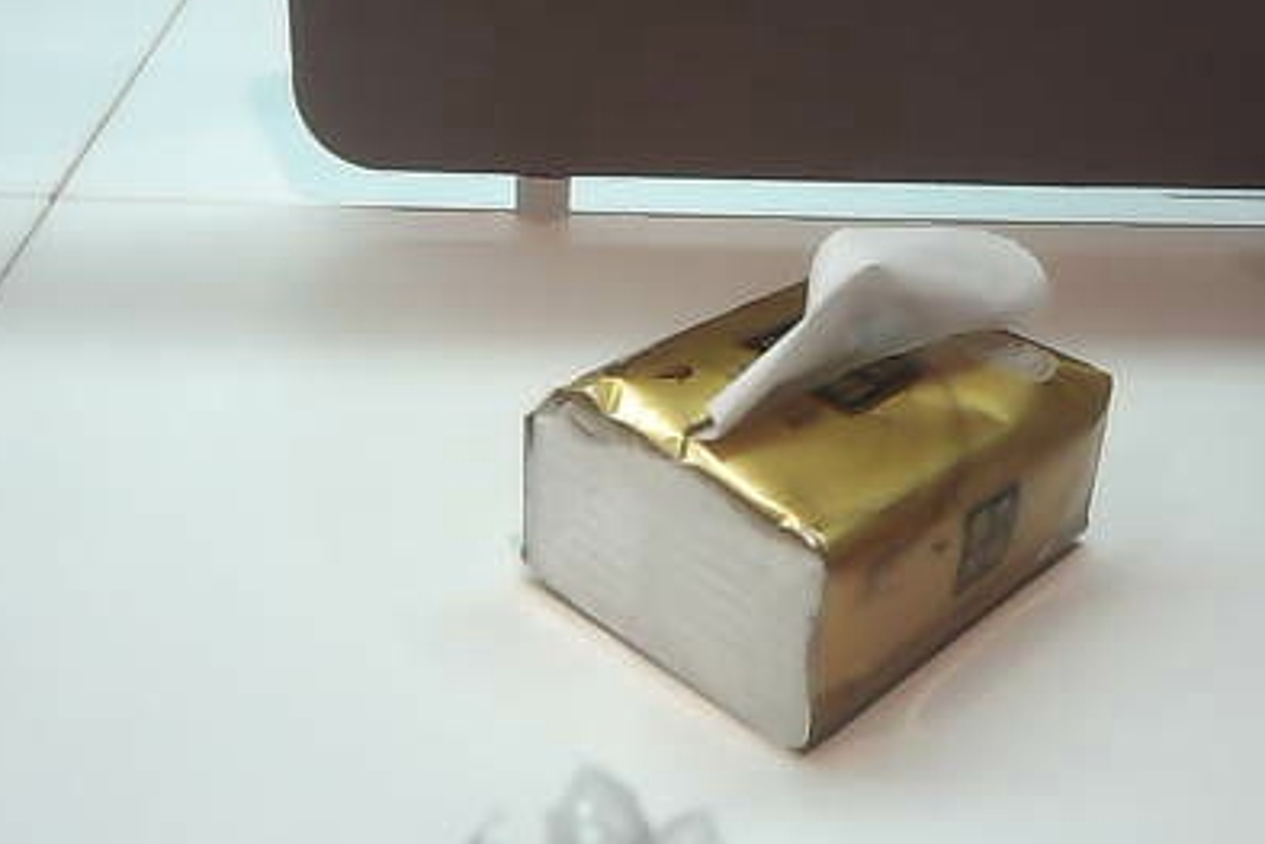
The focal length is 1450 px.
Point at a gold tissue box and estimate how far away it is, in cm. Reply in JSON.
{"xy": [788, 559], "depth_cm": 32.7}
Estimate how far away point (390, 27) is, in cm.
57.0
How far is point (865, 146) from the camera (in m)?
0.622
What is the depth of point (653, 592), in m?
0.361
